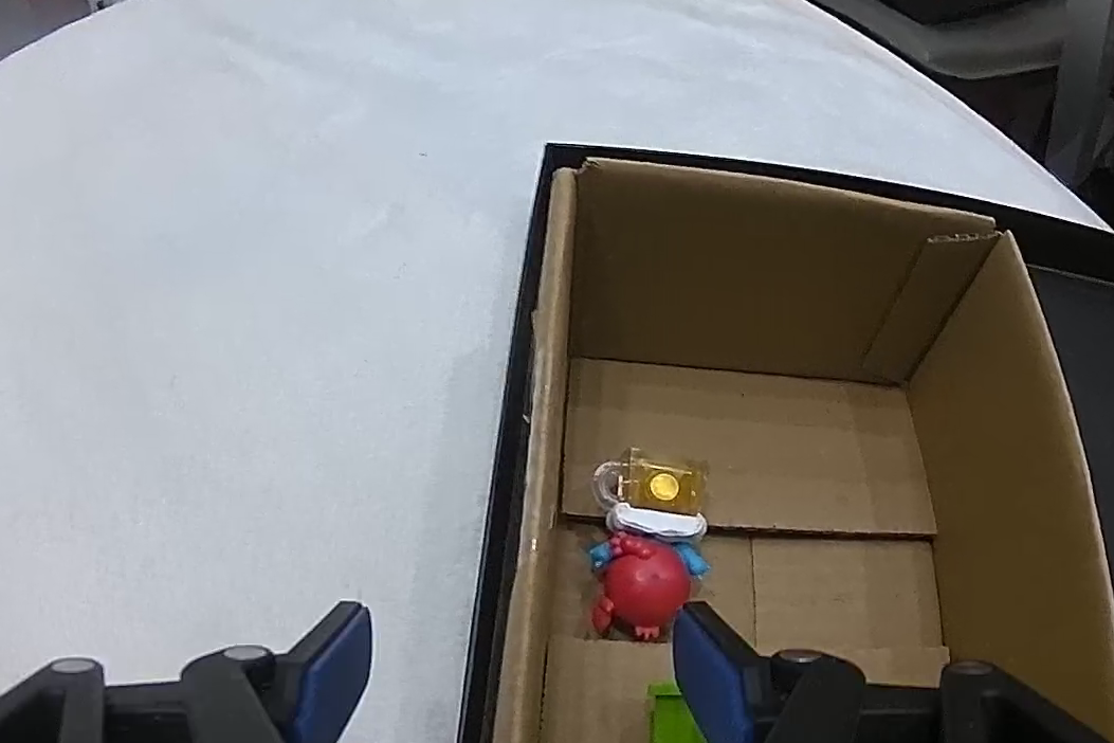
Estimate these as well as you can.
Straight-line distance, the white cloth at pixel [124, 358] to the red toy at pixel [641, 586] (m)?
around 0.235 m
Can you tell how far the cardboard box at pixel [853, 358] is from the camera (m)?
around 0.275 m
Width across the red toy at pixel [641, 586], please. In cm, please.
around 2.7 cm
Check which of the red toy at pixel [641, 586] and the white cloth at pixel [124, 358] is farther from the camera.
the white cloth
